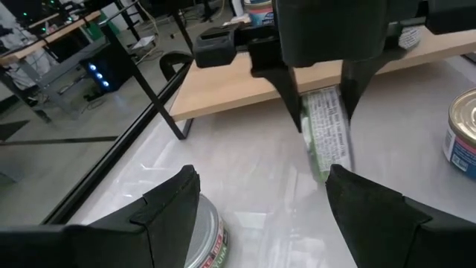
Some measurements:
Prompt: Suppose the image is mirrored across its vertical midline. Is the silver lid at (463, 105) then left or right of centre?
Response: left

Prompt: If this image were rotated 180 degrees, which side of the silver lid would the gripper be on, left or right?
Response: right

